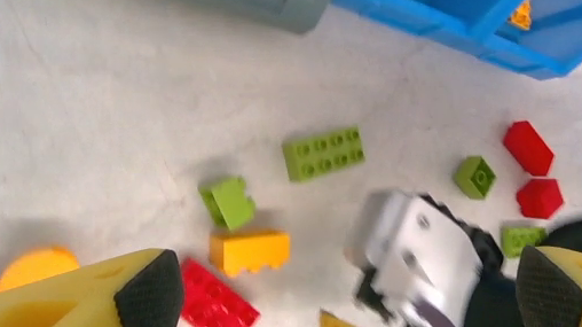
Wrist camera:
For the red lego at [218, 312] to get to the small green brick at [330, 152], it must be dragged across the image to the right.
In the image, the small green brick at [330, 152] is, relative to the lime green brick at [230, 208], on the right.
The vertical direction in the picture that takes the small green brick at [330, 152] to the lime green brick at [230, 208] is down.
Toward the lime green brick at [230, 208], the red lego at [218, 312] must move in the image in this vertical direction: up.
